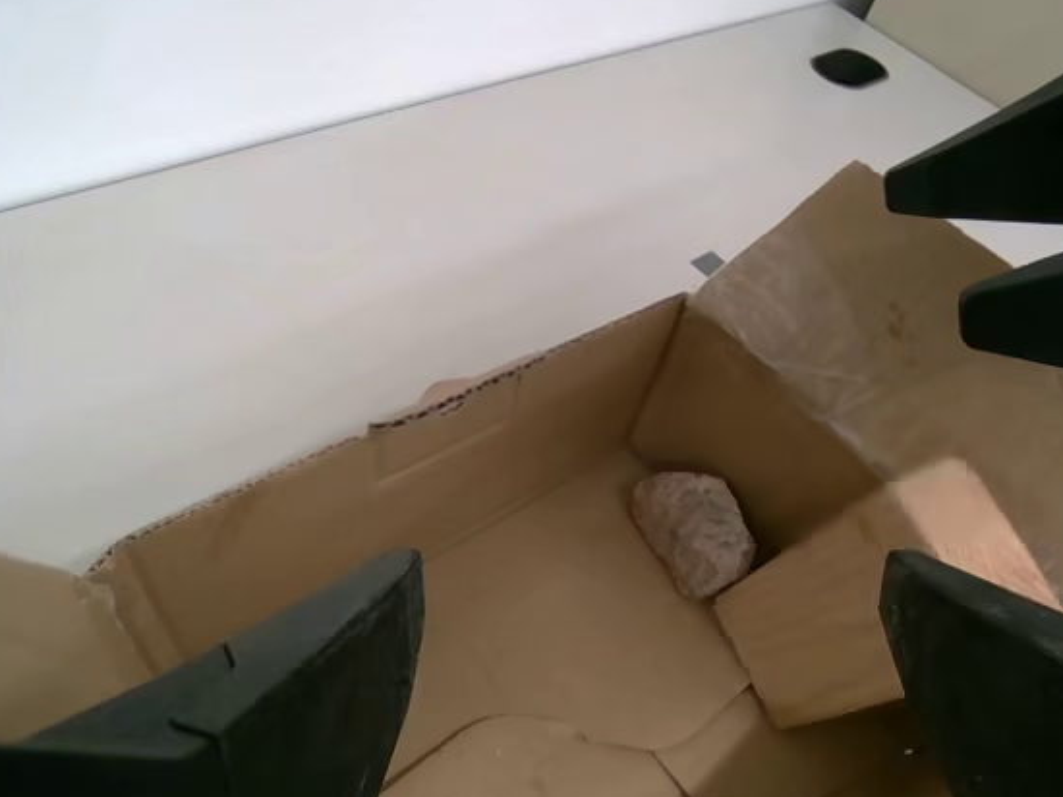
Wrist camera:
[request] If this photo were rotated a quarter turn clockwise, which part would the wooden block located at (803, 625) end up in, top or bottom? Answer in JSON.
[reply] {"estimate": "bottom"}
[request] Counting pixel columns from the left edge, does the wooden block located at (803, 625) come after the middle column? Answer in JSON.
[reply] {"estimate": "yes"}
